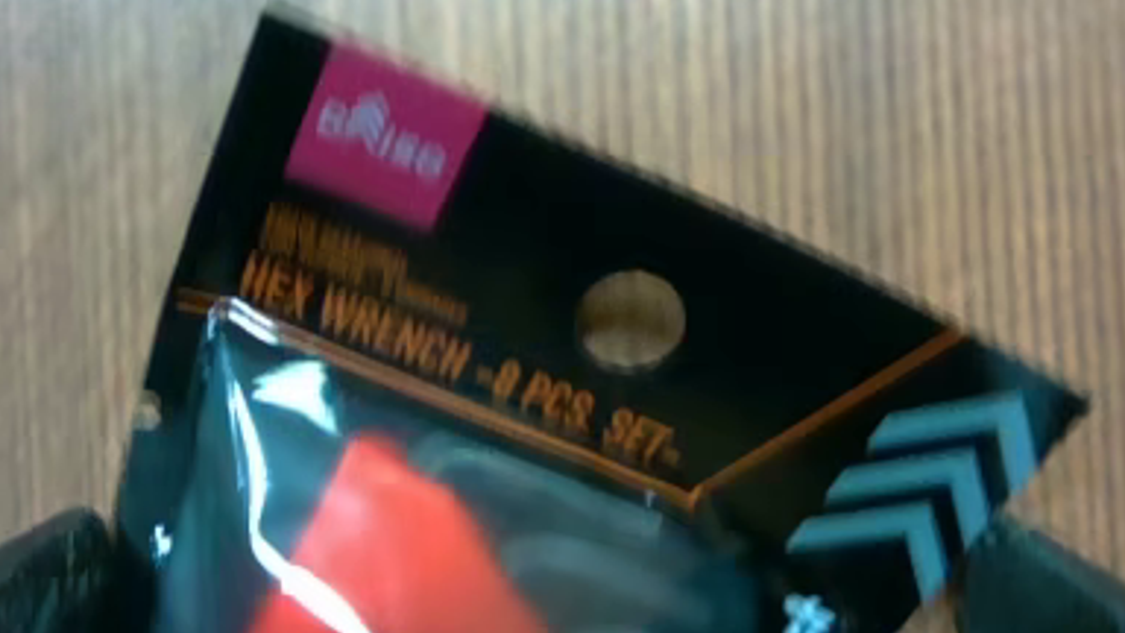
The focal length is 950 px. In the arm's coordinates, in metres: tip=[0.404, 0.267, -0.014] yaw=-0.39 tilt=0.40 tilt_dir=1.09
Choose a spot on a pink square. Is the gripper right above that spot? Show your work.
Pink square: at (388, 127)
Going straight down, the gripper lands at: (536, 560)
Offset right in the picture ≈ -0.013 m
Offset up in the picture ≈ 0.043 m
Picture right, in the arm's axes = (cos(yaw), sin(yaw)) = (cos(-0.39), sin(-0.39)) = (0.925, -0.380)
Picture up, in the arm's axes = (-sin(yaw), cos(yaw)) = (0.380, 0.925)
Move = offset right × picture right + offset up × picture up = -0.013 × (0.925, -0.380) + 0.043 × (0.380, 0.925) = (0.004, 0.045) m
Target = tip + move = (0.404, 0.267) + (0.004, 0.045) = (0.408, 0.312) m
Distance to move = √(0.004² + 0.045²) = 0.045 m
Lined up (within 0.02 m)? 0.045 ≥ 0.02, so no
